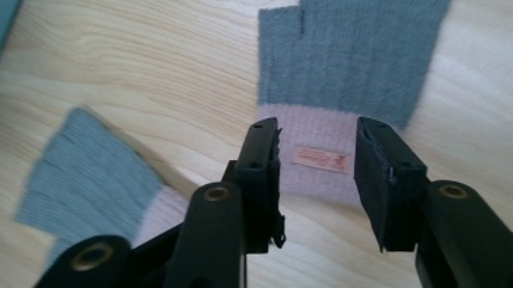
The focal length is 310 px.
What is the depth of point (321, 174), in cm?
17.2
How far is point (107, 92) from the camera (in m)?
0.226
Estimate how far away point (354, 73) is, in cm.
18.3
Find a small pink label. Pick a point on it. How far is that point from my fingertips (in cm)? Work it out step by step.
Where the fingertips would meet: at (316, 138), depth ≈ 11.2 cm
Small pink label: at (311, 158), depth ≈ 17.4 cm
Forward = object depth - fingertip depth = 17.4 - 11.2 = 6.2 cm
Right of the fingertips ≈ 0.2 cm
Down from the fingertips ≈ 1.5 cm
Straight-line distance = sqrt(forward^2 + right^2 + down^2) = sqrt(6.2^2 + 0.2^2 + 1.5^2) = 6.4 cm
